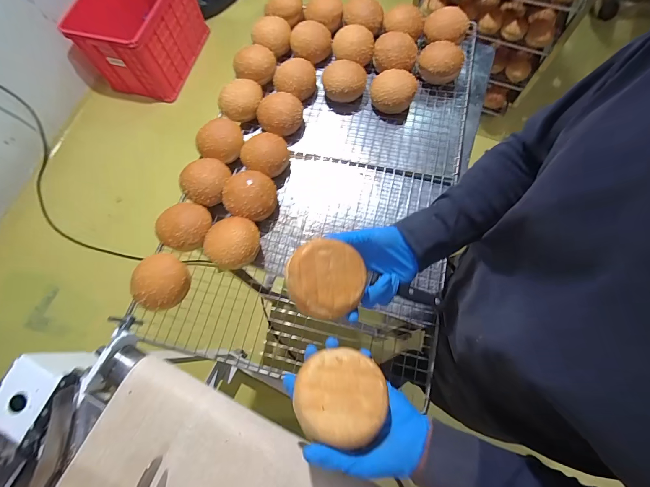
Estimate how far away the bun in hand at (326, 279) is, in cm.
36.3
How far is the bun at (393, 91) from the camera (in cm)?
65.8
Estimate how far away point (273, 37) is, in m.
0.68
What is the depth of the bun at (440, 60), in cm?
67.4
